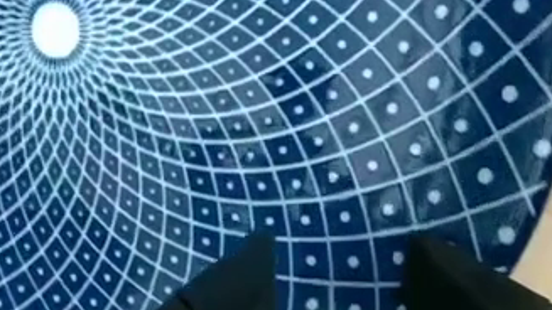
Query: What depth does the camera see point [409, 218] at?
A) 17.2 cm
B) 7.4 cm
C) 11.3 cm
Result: C)
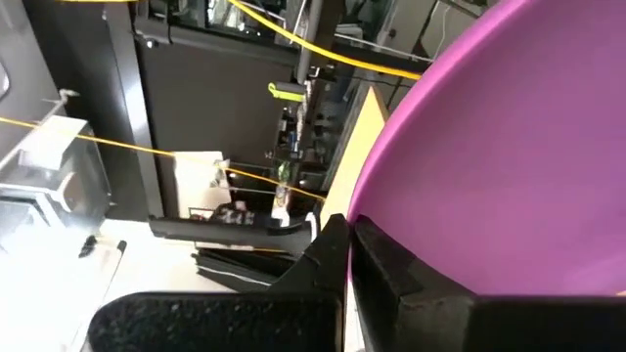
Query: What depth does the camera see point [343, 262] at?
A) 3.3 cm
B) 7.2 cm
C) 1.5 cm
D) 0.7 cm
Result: B)
